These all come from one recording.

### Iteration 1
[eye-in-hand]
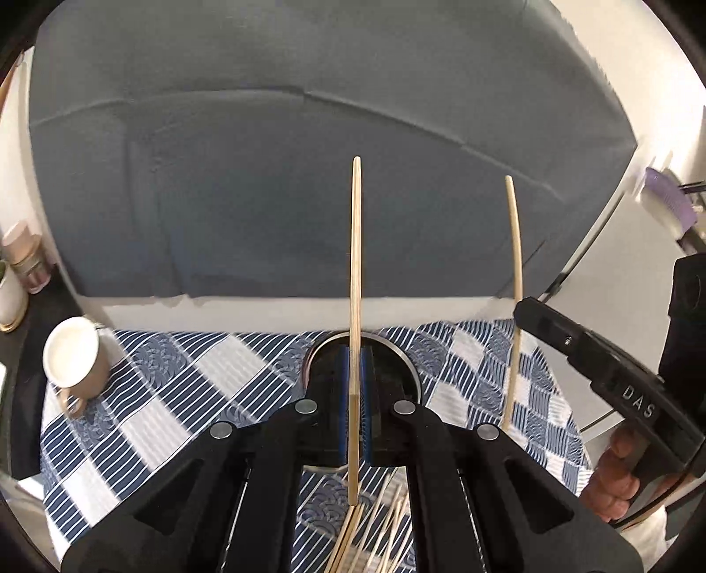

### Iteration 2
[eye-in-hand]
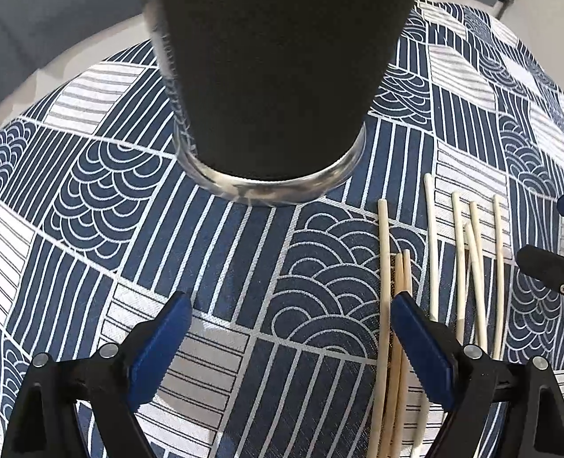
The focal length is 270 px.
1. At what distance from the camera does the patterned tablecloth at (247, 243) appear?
Around 13.1 centimeters.
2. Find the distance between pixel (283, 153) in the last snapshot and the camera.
Around 11.1 centimeters.
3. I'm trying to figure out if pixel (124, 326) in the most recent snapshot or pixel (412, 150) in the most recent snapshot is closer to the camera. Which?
Pixel (124, 326) in the most recent snapshot.
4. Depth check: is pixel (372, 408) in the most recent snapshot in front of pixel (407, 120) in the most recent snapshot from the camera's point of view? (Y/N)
Y.
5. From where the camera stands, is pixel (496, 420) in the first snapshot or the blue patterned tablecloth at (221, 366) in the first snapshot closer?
The blue patterned tablecloth at (221, 366) in the first snapshot.
